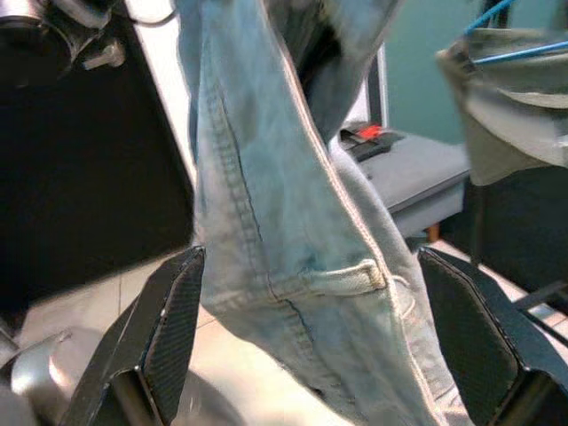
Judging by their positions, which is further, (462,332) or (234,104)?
(234,104)

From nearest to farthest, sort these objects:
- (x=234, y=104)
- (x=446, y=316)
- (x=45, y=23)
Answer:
(x=446, y=316) < (x=234, y=104) < (x=45, y=23)

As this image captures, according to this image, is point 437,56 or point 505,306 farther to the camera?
point 437,56

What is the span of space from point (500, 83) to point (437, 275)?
1.630ft

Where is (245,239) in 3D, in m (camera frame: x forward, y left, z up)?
(0.228, 0.025, -0.021)

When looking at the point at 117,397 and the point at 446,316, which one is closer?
the point at 117,397

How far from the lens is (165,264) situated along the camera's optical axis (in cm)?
9.9

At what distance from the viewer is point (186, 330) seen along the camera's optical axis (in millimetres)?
89

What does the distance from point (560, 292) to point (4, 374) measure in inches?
43.61

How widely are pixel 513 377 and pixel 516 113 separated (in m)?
0.52

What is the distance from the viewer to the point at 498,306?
7.8 cm

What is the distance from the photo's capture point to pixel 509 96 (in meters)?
0.48

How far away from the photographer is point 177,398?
0.260 feet

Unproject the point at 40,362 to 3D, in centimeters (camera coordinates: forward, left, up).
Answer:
(31.5, 21.8, -14.1)

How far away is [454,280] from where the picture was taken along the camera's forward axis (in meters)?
0.09

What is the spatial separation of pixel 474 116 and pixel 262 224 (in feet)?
1.47

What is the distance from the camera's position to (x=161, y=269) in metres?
0.10

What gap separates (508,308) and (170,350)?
75 millimetres

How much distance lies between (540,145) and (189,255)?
0.53 metres

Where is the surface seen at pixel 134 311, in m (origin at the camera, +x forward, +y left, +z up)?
(0.079, 0.033, -0.024)

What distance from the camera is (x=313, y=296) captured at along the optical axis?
0.692ft

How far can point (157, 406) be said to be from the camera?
0.07 metres

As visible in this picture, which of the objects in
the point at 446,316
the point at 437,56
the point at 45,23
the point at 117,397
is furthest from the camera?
the point at 437,56
